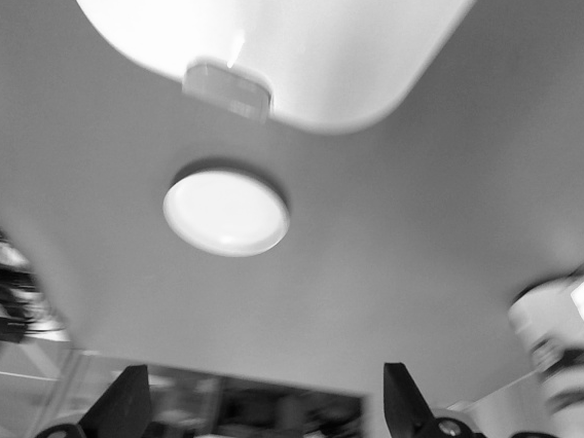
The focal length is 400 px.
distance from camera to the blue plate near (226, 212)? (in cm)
about 63.1 centimeters

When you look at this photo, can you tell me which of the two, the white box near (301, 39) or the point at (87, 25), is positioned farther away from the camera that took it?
the point at (87, 25)

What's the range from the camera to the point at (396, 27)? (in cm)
about 25.6 centimeters

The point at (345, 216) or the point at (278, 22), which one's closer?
the point at (278, 22)

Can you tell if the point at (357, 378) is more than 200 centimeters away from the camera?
no

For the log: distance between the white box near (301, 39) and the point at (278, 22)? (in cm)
about 1.9 centimeters

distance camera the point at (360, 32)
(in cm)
about 26.0 centimeters

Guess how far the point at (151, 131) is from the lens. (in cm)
about 52.6 centimeters

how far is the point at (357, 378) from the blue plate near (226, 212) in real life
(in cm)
about 74.2 centimeters

